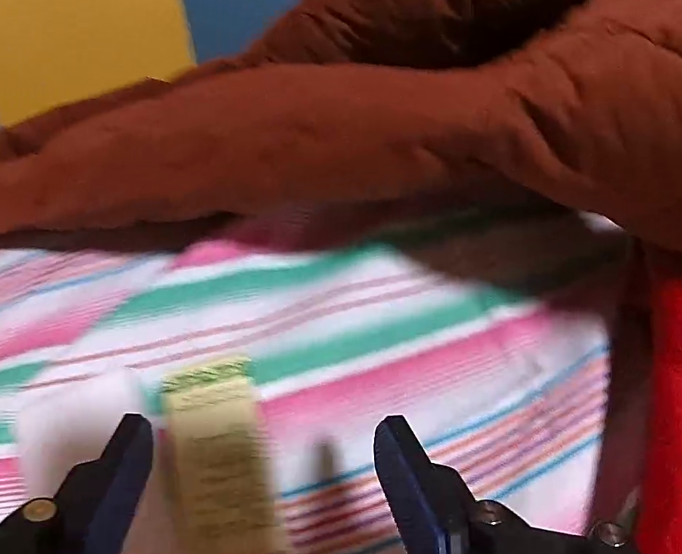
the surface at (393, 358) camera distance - 17.0 cm
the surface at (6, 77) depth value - 52.5 cm
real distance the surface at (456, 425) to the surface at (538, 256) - 9.8 cm
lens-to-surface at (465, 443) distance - 14.8 cm
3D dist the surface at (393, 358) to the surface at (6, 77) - 74.9 cm
